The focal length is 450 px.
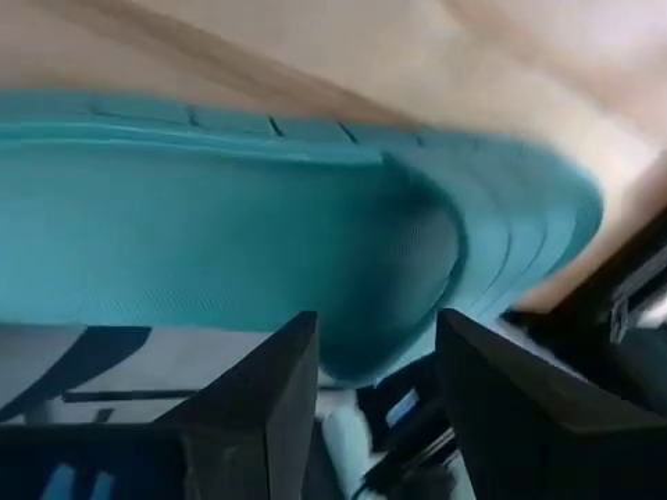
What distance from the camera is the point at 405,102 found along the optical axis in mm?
157

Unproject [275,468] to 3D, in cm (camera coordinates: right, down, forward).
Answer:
(-0.8, 3.0, 6.1)

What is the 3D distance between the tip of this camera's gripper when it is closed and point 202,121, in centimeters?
7.8

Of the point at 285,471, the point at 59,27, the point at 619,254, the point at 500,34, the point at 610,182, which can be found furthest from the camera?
the point at 619,254

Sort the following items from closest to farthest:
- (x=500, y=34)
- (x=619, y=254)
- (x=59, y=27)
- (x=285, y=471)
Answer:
(x=285, y=471), (x=59, y=27), (x=500, y=34), (x=619, y=254)

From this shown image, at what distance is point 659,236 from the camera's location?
27.5 centimetres

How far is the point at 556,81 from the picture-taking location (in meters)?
0.169

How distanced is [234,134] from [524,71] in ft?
0.349

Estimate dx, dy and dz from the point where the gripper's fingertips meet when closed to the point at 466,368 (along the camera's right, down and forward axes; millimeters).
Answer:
(13, 4, -23)

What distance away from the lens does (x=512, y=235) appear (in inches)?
5.79

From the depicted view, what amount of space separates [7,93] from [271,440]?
0.377 ft

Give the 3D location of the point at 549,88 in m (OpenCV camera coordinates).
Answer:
(0.082, -0.061, 0.170)

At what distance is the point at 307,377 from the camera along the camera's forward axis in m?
0.083

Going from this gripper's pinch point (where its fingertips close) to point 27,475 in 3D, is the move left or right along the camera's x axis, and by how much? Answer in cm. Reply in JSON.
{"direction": "left", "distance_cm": 3.6}

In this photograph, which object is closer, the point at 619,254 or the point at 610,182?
the point at 610,182

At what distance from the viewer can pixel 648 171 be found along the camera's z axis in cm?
22.7

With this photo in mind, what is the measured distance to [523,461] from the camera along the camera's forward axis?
6.6cm

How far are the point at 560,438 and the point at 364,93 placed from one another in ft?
0.398

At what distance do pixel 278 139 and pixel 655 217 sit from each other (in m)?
0.243

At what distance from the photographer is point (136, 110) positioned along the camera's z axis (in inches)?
4.88

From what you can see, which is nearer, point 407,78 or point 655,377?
point 407,78

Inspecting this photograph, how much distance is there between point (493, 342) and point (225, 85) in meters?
0.104

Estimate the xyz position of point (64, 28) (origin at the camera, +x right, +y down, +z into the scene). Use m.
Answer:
(-0.067, -0.055, 0.113)

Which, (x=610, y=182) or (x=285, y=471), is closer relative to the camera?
(x=285, y=471)

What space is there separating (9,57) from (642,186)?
0.274 m

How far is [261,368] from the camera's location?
0.073m

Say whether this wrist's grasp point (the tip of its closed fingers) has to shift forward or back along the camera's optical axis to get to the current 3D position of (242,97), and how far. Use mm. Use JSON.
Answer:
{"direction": "forward", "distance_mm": 30}
